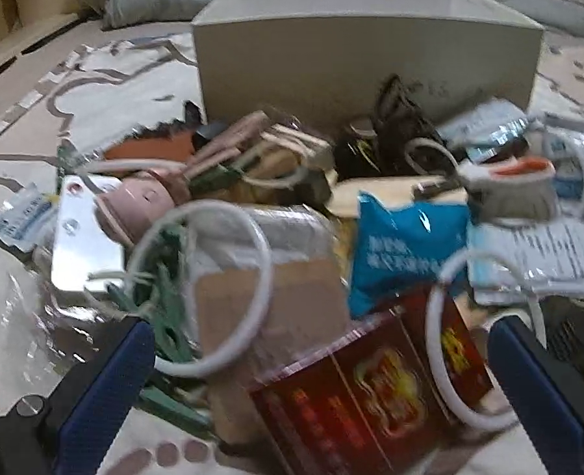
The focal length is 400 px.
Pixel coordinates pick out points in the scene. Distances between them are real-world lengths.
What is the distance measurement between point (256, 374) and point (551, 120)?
0.253m

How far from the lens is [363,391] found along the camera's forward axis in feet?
0.434

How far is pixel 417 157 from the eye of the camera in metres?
0.252

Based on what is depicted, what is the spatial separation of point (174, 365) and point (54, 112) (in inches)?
15.59

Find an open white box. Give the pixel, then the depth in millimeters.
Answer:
(368, 54), 289 millimeters

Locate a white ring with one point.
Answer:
[218, 282]

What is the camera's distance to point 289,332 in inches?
6.21

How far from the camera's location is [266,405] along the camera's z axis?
0.125 metres

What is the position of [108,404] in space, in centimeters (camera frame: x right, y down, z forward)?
(-4.4, 4.1, 8.4)

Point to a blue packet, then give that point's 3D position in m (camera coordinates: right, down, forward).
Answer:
[406, 249], at (0.058, 0.007, 0.196)

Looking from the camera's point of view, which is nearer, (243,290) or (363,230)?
(243,290)

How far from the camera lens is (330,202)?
24.2 centimetres

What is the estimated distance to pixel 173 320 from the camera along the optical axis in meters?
0.174

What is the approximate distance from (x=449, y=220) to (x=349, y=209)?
2.32 inches

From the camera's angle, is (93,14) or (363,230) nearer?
(363,230)

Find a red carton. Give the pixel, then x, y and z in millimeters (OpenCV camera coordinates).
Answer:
(374, 405), at (28, 60, 132)

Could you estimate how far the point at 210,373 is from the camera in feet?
0.514

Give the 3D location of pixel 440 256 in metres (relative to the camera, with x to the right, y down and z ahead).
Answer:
(0.077, 0.010, 0.197)

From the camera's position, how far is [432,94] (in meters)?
0.310

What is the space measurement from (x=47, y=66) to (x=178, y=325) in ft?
2.184
